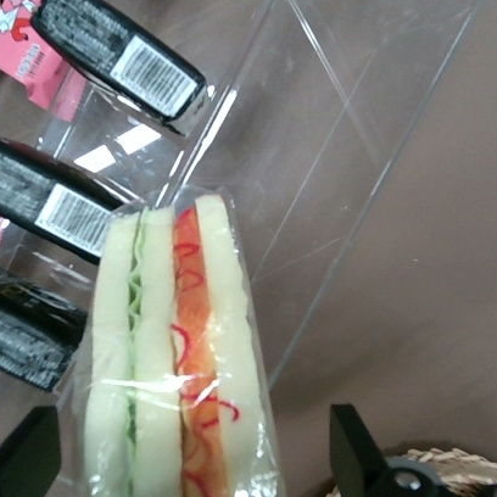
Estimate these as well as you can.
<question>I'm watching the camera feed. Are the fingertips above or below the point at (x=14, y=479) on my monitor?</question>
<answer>above</answer>
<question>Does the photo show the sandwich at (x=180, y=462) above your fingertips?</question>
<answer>no</answer>
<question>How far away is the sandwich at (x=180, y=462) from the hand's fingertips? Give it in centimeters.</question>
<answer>3.1</answer>
